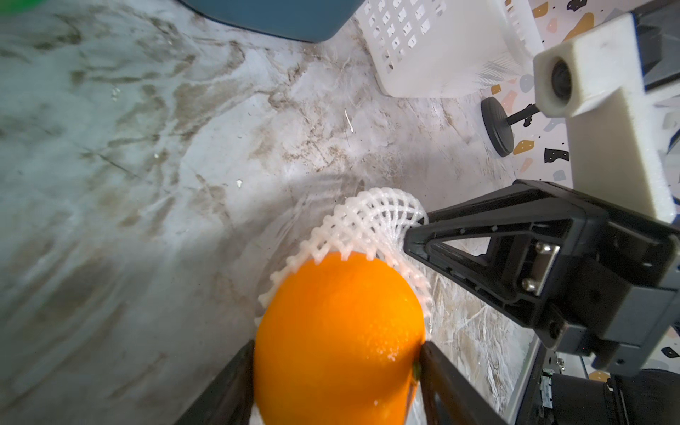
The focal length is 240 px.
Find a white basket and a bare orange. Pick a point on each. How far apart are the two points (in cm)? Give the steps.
White basket: at (447, 47), depth ≈ 17.0 cm
Bare orange: at (341, 337), depth ≈ 7.6 cm
Gap in the image plane ≈ 17.0 cm
Depth gap = 17.0 - 7.6 = 9.4 cm
Total distance = √(gap in the image plane² + depth gap²) = √(17.0² + 9.4²) = 19.4 cm
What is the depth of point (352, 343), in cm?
7.6
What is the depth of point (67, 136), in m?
0.087
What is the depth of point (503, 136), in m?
0.446
